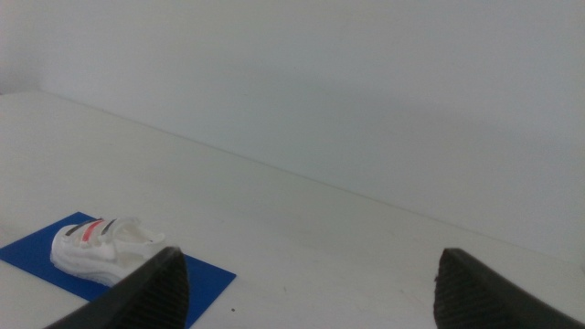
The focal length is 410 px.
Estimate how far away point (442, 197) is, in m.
0.628
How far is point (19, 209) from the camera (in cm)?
43.9
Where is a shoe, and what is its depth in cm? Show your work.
Location: (99, 247)
Endpoints: (107, 219), (107, 285)
Apparent size = 285 - 219 = 66 px
Actual size ≈ 5.8 cm
Distance = focal length × actual size / apparent size = 410 × 5.8 / 66 = 36.0 cm
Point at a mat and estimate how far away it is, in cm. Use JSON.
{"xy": [206, 280], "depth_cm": 39.8}
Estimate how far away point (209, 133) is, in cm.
73.9
